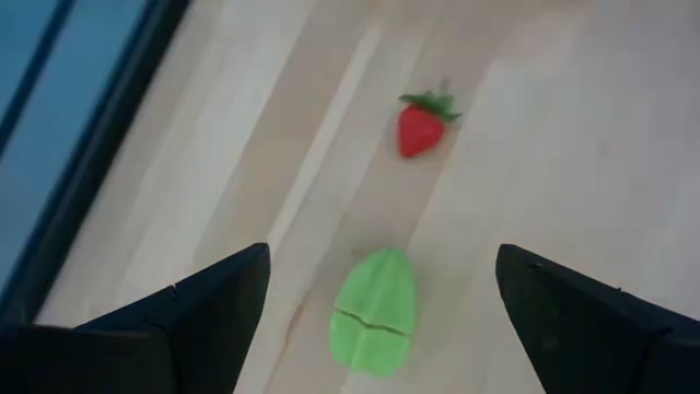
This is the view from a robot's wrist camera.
The estimated depth of the spot at (35,244) from the camera is 10.7 in.
The camera sees the spot at (617,329) at a depth of 2.5 in.
The spot at (115,218) sits 10.9 in from the camera.
Checking the spot at (336,328) against the spot at (14,217), the one with less depth is the spot at (336,328).
In camera coordinates, the spot at (130,65) has a depth of 10.7 in.
The actual distance between the spot at (336,328) and the spot at (115,218) is close to 7.8 in.
Seen from the camera, the spot at (466,166) lies at a depth of 9.6 in.
